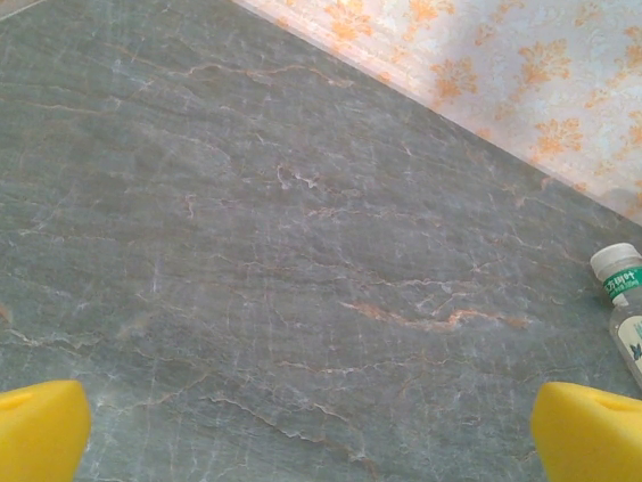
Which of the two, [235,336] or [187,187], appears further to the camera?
[187,187]

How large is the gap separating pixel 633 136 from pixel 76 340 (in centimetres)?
58.6

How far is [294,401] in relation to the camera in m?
0.27

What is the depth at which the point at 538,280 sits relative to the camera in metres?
0.43

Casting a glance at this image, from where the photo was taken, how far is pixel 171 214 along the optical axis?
0.32 m

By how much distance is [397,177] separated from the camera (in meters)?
0.44

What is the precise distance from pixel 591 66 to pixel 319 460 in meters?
0.48

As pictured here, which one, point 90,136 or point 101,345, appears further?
point 90,136

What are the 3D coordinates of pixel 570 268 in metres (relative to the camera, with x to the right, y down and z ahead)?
(0.252, 0.028, 0.460)

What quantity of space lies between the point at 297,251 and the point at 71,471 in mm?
259

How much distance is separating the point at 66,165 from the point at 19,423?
0.28 metres

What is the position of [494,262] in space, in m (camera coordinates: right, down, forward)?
(0.161, 0.020, 0.420)

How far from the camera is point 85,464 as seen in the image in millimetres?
216

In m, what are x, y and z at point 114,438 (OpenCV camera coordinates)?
(-0.107, 0.102, 0.227)

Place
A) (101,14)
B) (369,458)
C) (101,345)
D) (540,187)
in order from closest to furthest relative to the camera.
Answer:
(101,345) < (369,458) < (101,14) < (540,187)

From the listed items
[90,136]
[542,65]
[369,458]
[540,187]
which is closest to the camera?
[369,458]

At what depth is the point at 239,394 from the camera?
0.26m

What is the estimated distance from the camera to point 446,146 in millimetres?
505

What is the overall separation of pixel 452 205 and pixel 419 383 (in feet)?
0.65

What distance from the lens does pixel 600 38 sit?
1.508 ft

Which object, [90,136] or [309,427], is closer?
[309,427]

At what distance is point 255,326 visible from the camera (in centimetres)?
29.3

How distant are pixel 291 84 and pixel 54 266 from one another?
298 millimetres
